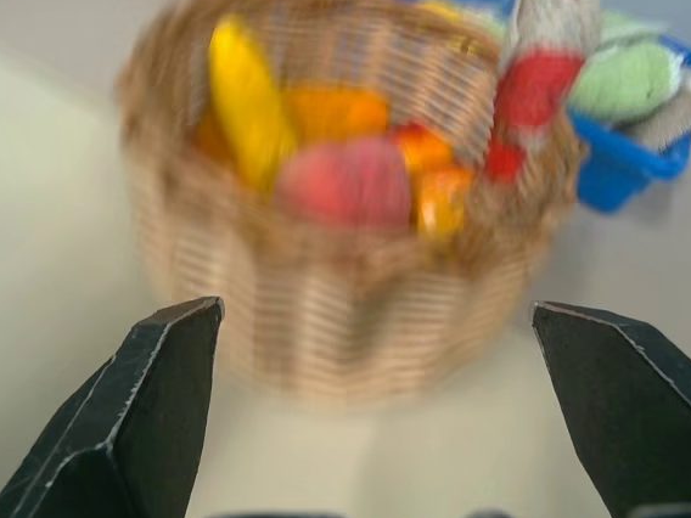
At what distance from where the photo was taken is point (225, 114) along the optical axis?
245 millimetres

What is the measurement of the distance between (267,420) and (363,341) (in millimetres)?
61

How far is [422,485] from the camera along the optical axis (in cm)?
20.7

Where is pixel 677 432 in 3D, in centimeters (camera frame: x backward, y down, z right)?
(-6.5, 2.4, 4.5)

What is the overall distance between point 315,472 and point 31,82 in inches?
12.80

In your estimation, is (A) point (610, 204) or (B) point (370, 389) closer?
(B) point (370, 389)

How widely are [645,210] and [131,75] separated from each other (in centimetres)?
38.7

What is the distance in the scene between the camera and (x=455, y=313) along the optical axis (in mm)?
187

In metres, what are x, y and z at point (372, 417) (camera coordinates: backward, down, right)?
(-0.222, 0.074, 0.013)

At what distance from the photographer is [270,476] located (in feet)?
0.648

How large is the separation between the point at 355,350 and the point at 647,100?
29.0cm

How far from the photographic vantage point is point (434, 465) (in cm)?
21.4

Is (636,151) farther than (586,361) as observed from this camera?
Yes

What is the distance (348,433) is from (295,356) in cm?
4.7

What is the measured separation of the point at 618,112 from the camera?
0.336m

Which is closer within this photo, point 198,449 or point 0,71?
point 198,449

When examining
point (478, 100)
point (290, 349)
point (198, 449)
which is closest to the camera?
point (198, 449)

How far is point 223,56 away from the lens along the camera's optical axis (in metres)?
0.232

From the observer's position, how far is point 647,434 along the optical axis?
7.0cm

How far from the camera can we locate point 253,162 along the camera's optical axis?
0.248 metres

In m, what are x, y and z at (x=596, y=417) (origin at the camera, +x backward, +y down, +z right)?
(-0.082, 0.027, 0.043)

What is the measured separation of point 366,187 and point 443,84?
0.128m

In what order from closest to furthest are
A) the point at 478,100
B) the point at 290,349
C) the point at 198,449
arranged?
the point at 198,449 < the point at 290,349 < the point at 478,100
